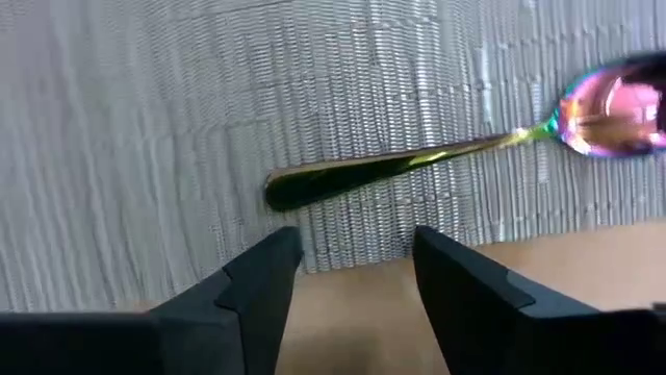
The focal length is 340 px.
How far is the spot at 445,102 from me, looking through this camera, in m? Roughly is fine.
0.11 m

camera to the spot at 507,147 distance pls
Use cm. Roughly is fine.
11 cm

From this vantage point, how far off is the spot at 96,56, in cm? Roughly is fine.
10 cm

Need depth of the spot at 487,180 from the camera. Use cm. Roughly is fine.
11 cm

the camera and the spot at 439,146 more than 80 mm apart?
Yes

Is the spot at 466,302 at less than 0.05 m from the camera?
No

